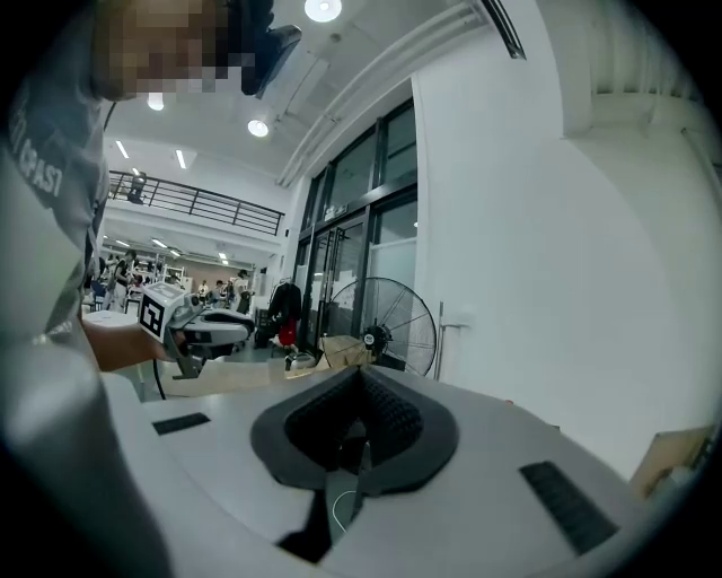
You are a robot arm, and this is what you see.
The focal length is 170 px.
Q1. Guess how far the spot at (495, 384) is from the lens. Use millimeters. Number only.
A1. 721

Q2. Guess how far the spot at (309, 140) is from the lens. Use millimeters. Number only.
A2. 3059

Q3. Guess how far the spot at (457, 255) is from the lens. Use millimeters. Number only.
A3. 1008

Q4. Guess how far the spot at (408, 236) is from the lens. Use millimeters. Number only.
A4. 1751

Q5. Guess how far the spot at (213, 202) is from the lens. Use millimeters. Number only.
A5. 3519

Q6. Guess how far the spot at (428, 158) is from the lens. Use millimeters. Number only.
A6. 1240

